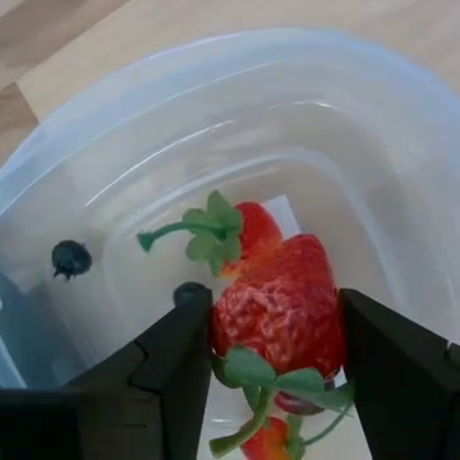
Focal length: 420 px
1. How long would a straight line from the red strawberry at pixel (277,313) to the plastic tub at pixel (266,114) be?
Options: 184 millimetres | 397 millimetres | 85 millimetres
85 millimetres
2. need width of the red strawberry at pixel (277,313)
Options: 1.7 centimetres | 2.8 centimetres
2.8 centimetres
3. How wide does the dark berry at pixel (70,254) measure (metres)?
0.013 metres
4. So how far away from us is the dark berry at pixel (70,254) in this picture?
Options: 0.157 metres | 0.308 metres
0.157 metres
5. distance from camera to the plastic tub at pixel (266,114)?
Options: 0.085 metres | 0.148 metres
0.148 metres
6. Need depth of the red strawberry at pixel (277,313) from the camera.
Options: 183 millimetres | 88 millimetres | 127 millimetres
88 millimetres
